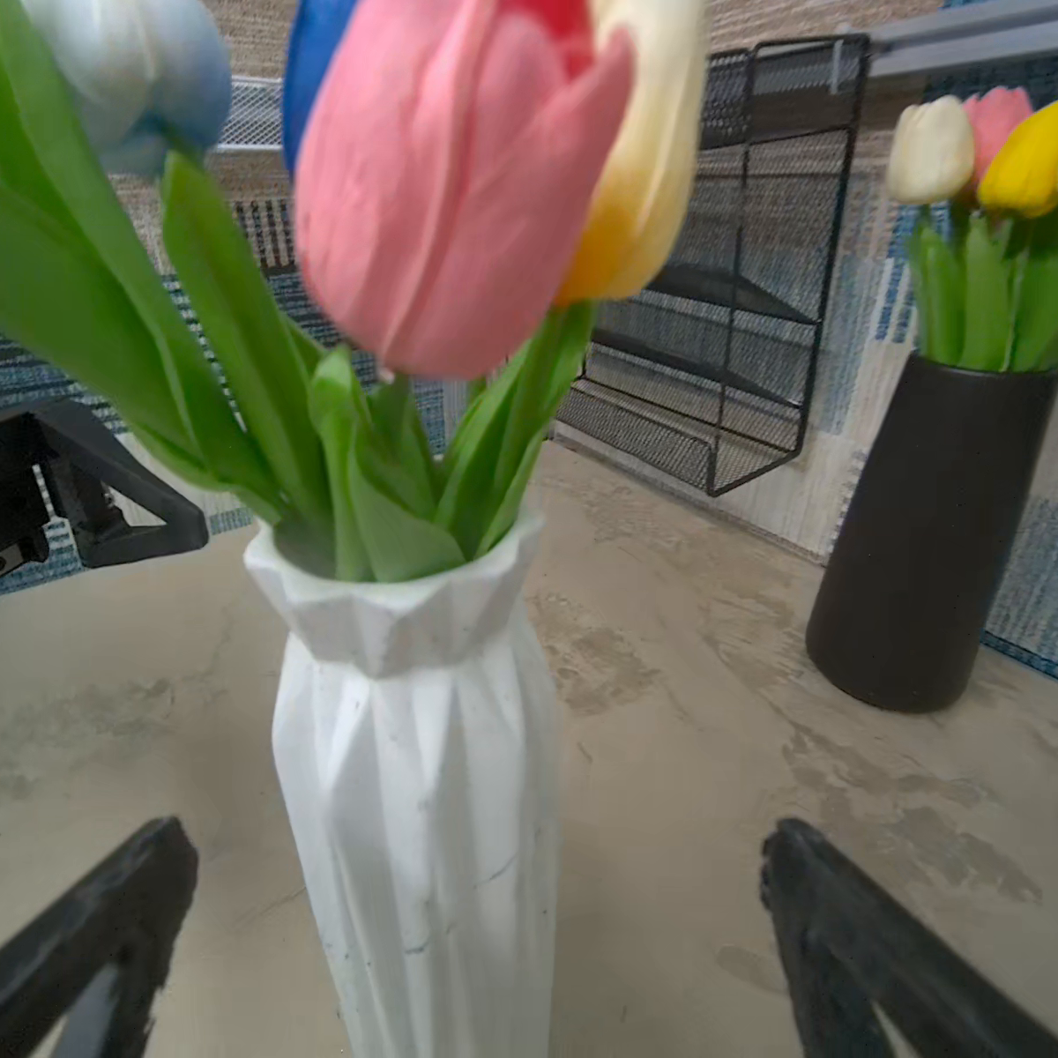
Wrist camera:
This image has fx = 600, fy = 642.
<question>To reach where the black vase at 912,578 sits, must the white vase at 418,721 move closer to the camera or farther from the camera?
[A] closer
[B] farther</question>
<answer>B</answer>
<question>I need the black vase at 912,578 at the pink tulip at 465,119. Do I move it left or right in the picture?
[A] left
[B] right</question>
<answer>A</answer>
<question>In this photo, with respect to the white vase at 418,721, does the black vase at 912,578 appear left or right?
[A] left
[B] right</question>
<answer>B</answer>
<question>camera-relative depth of the white vase at 418,721 versus the pink tulip at 465,119: farther or closer?
[A] farther
[B] closer</question>
<answer>A</answer>
<question>To head to the pink tulip at 465,119, should the black vase at 912,578 move down or up in the image?
[A] up
[B] down</question>
<answer>A</answer>
<question>Looking at the picture, is the white vase at 418,721 down or up from the pink tulip at 465,119? Just say which.
[A] up
[B] down</question>
<answer>B</answer>
